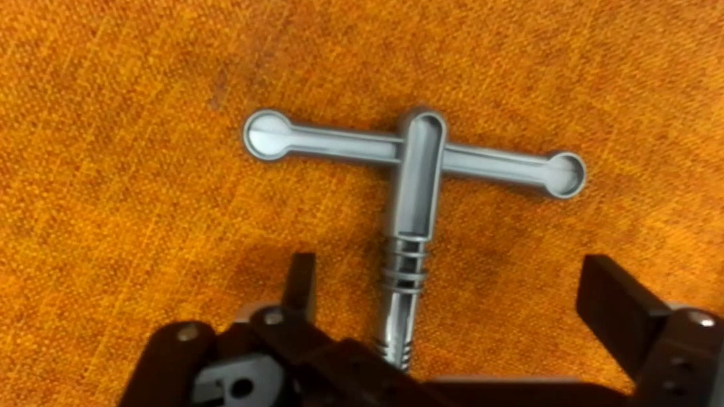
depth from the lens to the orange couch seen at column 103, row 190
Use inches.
About 5.7 in
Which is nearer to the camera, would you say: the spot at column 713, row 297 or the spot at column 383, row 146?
The spot at column 383, row 146
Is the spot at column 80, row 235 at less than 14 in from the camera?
Yes
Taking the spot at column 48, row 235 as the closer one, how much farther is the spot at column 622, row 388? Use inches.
About 1.4 in
